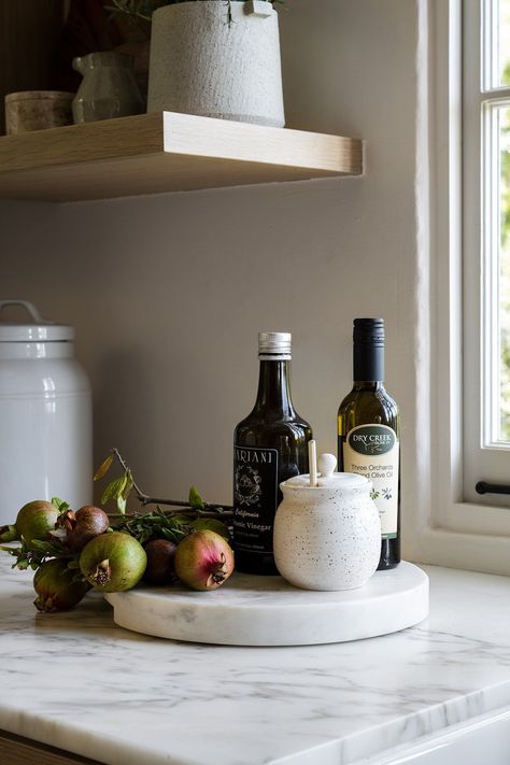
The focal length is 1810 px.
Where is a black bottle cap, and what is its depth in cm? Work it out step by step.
Position in the image: (368, 350)
Opposite edges: (368, 319), (368, 380)
Size in the image = 380 - 319 = 61 px
Actual size ≈ 6.4 cm
Distance = focal length · actual size / size in the image = 1810 · 6.4 / 61 = 189.9 cm
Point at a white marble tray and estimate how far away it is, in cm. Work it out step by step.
Position in the image: (277, 610)
Opposite edges: (115, 617), (425, 604)
Size in the image = √((425 - 115)² + (617 - 604)²) = 310 px
Actual size ≈ 30.3 cm
Distance = focal length · actual size / size in the image = 1810 · 30.3 / 310 = 176.9 cm
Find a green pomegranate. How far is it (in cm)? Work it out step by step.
Position in the image: (113, 562)
Opposite edges: (80, 564), (146, 560)
Size in the image = √((146 - 80)² + (564 - 560)²) = 66 px
Actual size ≈ 6.6 cm
Distance = focal length · actual size / size in the image = 1810 · 6.6 / 66 = 181.0 cm
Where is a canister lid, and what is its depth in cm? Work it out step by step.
Position in the image: (329, 481)
Opposite edges: (281, 484), (369, 481)
Size in the image = √((369 - 281)² + (484 - 481)²) = 88 px
Actual size ≈ 8.8 cm
Distance = focal length · actual size / size in the image = 1810 · 8.8 / 88 = 181.0 cm
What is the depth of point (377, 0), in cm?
216.5
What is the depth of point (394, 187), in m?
2.154
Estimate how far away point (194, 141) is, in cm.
197.7
